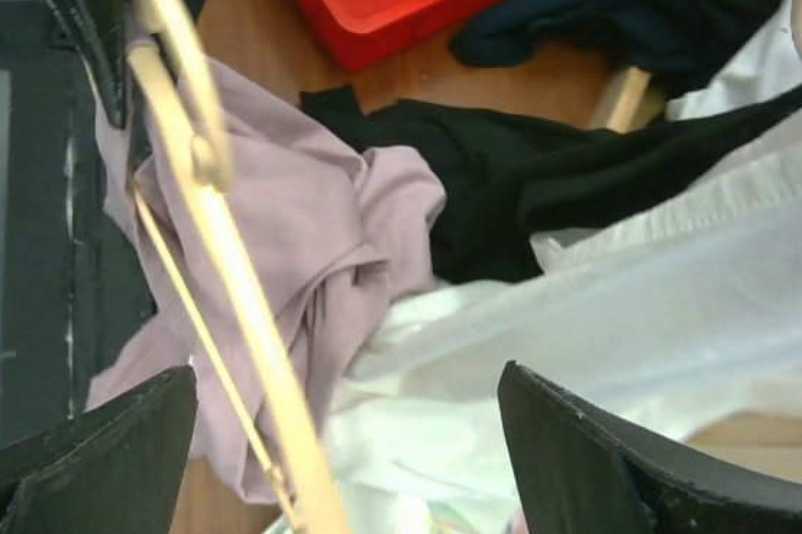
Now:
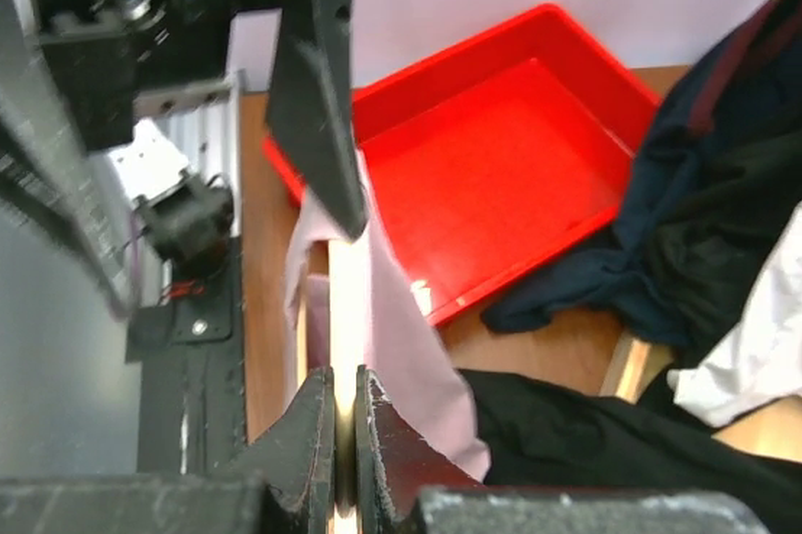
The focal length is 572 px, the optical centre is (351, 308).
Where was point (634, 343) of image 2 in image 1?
[631, 73]
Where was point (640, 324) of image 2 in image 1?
[642, 47]
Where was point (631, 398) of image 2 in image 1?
[624, 129]
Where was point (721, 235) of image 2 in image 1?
out of view
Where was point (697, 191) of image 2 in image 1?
out of view
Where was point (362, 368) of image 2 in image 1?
moved
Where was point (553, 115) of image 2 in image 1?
out of view
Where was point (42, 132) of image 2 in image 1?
out of view
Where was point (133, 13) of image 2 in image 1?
out of view
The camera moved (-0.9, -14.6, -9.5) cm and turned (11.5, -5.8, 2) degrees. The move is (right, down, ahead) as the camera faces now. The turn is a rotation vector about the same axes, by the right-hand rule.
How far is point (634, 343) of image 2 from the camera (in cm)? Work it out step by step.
Same point in image 1: (631, 73)
Lens distortion: small
Corrected for the turn = (631, 73) rotated by (-11.5, 5.8, -2) degrees = (680, 179)
Disparity in y = 179 - 343 = -164 px
Pixels from centre = 179 - 308 = -129 px
Depth = (focal length * move down - pixels from centre * move ahead) / disparity = (572 * (-14.6) - (-129) * (-9.5)) / (-164) = (-8351.2 - 1225.5) / (-164) = -9576.7 / (-164) = 58.4 cm
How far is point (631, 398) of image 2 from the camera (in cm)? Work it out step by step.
Same point in image 1: (624, 129)
Lens distortion: small
Corrected for the turn = (624, 129) rotated by (-11.5, 5.8, -2) degrees = (680, 233)
Disparity in y = 233 - 398 = -165 px
Pixels from centre = 233 - 308 = -75 px
Depth = (focal length * move down - pixels from centre * move ahead) / disparity = (572 * (-14.6) - (-75) * (-9.5)) / (-165) = (-8351.2 - 712.5) / (-165) = -9063.7 / (-165) = 54.9 cm
